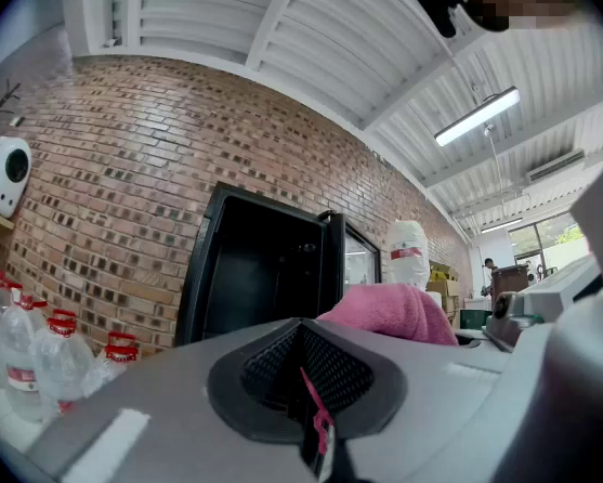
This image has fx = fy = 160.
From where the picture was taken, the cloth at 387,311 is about 9.7 centimeters away.
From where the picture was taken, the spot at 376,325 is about 9.4 centimeters away.
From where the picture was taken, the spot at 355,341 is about 7.6 centimeters away.
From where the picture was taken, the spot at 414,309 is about 10.0 centimeters away.
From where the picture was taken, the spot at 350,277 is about 54.1 centimeters away.
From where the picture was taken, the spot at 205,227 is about 35.3 centimeters away.
